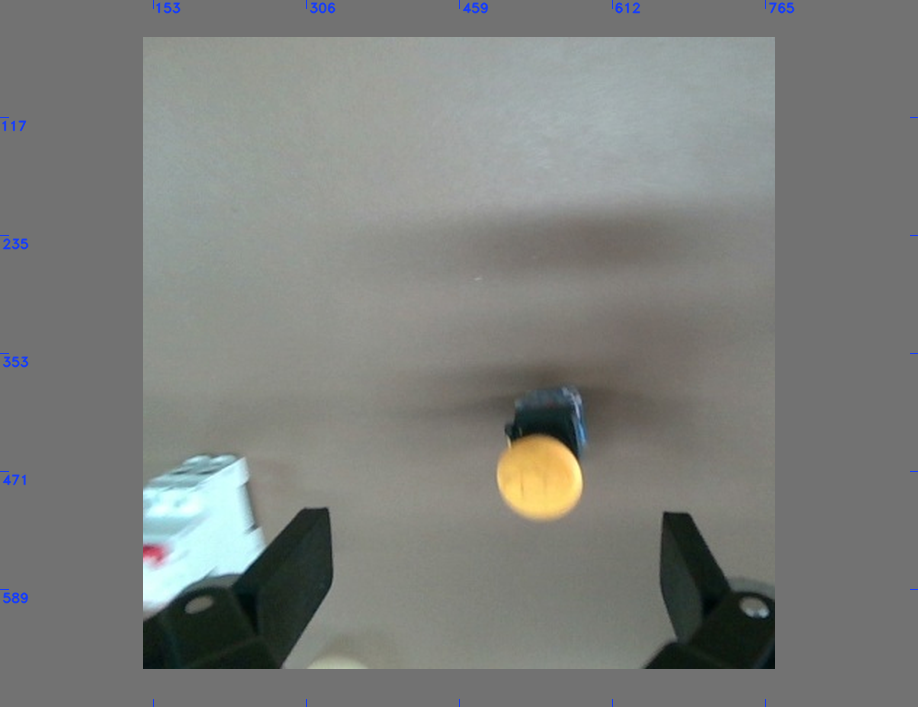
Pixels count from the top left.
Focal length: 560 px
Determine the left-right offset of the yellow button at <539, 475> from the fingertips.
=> Right: 0.012 m
